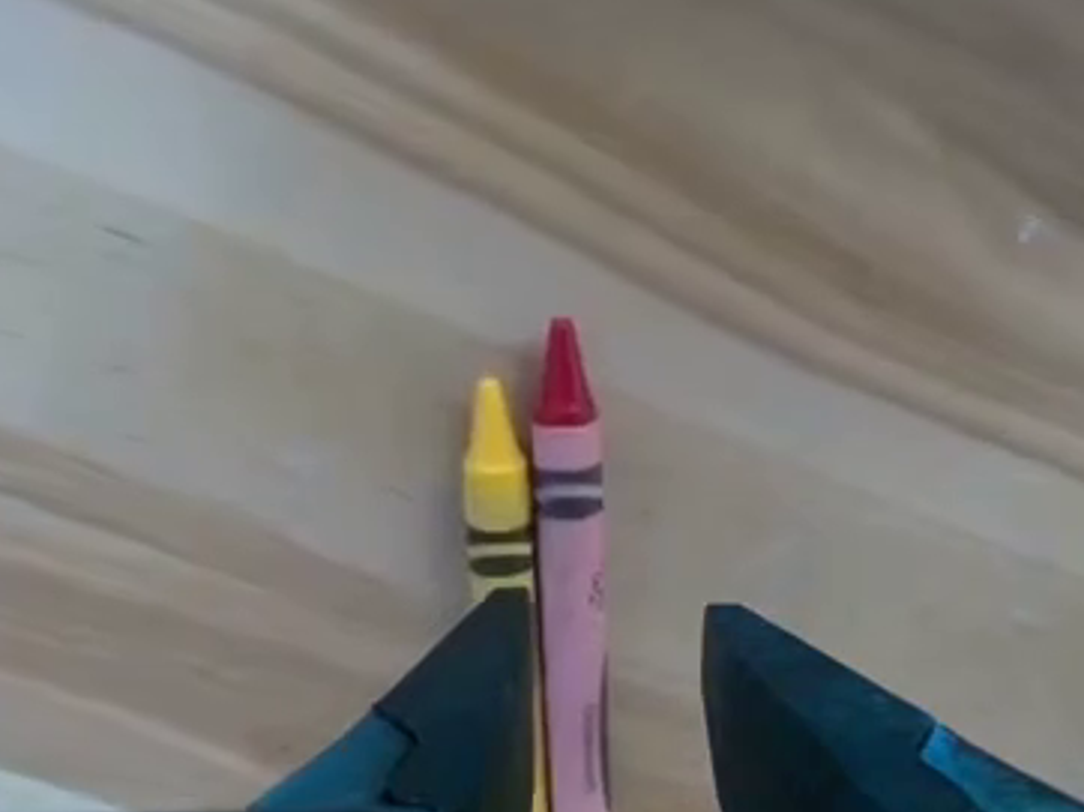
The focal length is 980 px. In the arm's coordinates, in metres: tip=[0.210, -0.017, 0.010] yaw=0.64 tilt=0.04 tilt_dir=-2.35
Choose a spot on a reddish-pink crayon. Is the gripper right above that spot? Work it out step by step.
Reddish-pink crayon: at (567, 531)
Going straight down, the gripper lands at: (633, 550)
Gap right in the picture ≈ -0.009 m
Gap up in the picture ≈ 0.006 m
Picture right, in the arm's axes = (cos(yaw), sin(yaw)) = (cos(0.64), sin(0.64)) = (0.802, 0.597)
Picture up, in the arm's axes = (-sin(yaw), cos(yaw)) = (-0.597, 0.802)
Move = gap right × picture right + gap up × picture up = -0.009 × (0.802, 0.597) + 0.006 × (-0.597, 0.802) = (-0.011, -0.001) m
Goal = tip + move = (0.210, -0.017) + (-0.011, -0.001) = (0.199, -0.018) m
Distance to move = √((-0.011)² + (-0.001)²) = 0.011 m
Lined up (within 0.02 m)? 0.011 < 0.02, so yes
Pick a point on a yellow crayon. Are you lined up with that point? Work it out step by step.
Yellow crayon: at (498, 516)
Going straight down, the gripper lands at: (633, 550)
Gap right in the picture ≈ -0.018 m
Gap up in the picture ≈ 0.008 m
Picture right, in the arm's axes = (cos(yaw), sin(yaw)) = (cos(0.64), sin(0.64)) = (0.802, 0.597)
Picture up, in the arm's axes = (-sin(yaw), cos(yaw)) = (-0.597, 0.802)
Move = gap right × picture right + gap up × picture up = -0.018 × (0.802, 0.597) + 0.008 × (-0.597, 0.802) = (-0.019, -0.004) m
Goal = tip + move = (0.210, -0.017) + (-0.019, -0.004) = (0.191, -0.021) m
Distance to move = √((-0.019)² + (-0.004)²) = 0.019 m
Lined up (within 0.02 m)? 0.019 < 0.02, so yes
